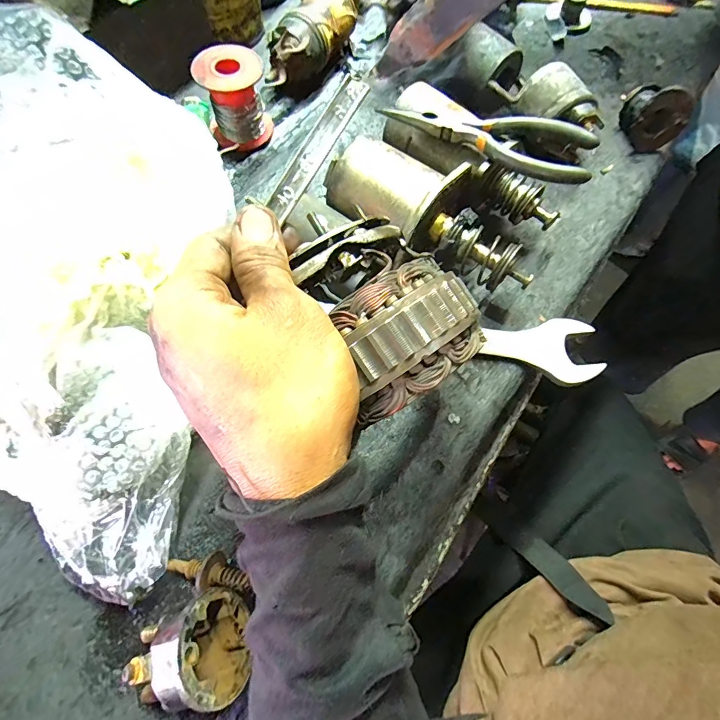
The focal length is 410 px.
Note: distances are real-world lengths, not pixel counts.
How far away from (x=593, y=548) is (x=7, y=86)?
64.7cm

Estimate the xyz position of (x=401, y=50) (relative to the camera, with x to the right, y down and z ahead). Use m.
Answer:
(0.019, -0.141, 0.186)

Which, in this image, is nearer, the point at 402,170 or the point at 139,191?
the point at 139,191

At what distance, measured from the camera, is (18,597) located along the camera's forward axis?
0.728ft

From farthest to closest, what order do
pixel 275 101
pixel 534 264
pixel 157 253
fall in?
pixel 275 101
pixel 534 264
pixel 157 253

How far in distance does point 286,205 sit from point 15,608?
258 mm

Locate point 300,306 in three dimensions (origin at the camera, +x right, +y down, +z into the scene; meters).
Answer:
(-0.022, -0.020, 0.151)

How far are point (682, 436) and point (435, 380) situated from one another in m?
1.20

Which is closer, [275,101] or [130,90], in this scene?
[130,90]

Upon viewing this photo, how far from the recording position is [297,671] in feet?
0.45

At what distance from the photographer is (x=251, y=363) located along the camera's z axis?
0.463 feet

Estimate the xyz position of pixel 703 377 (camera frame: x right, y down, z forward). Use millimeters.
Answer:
(1000, 52, 1185)

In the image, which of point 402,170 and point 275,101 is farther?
point 275,101

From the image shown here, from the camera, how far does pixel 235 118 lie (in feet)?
1.11

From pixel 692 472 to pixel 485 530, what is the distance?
904 millimetres

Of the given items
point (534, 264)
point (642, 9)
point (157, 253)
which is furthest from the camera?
point (642, 9)

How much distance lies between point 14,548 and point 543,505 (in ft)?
1.75

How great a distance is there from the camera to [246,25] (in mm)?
398

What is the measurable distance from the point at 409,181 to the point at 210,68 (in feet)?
0.61

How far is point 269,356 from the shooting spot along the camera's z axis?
143 mm

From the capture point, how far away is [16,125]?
0.23m

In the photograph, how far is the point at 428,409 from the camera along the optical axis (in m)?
0.27

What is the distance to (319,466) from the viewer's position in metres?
0.14
